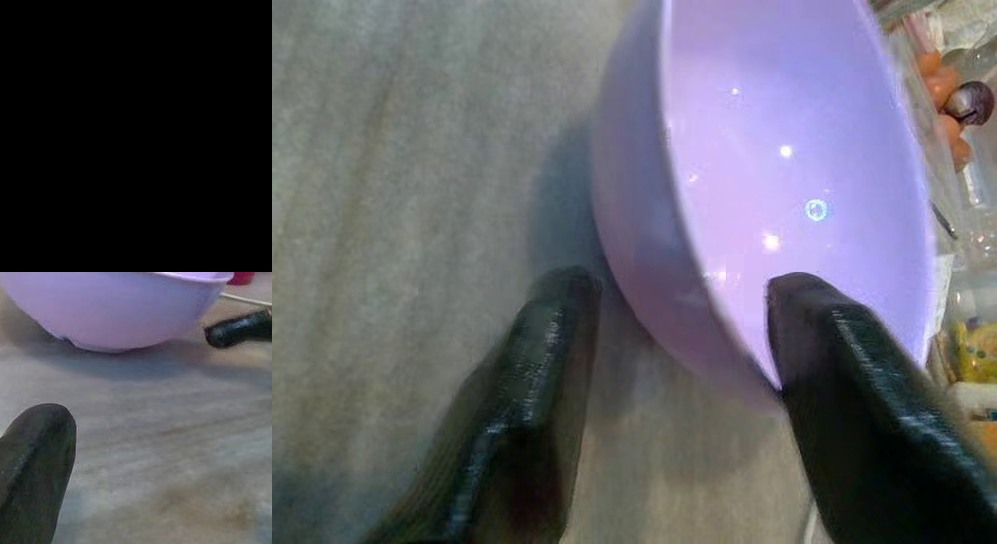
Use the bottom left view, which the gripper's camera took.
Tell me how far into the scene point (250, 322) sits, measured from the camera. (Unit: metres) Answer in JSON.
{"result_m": 0.198}
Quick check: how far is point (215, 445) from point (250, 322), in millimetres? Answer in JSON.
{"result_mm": 76}
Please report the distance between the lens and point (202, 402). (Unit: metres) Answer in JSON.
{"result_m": 0.197}
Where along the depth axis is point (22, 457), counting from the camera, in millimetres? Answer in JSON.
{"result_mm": 72}
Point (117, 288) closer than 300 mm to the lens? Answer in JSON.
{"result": true}
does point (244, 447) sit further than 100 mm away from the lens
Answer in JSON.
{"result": true}
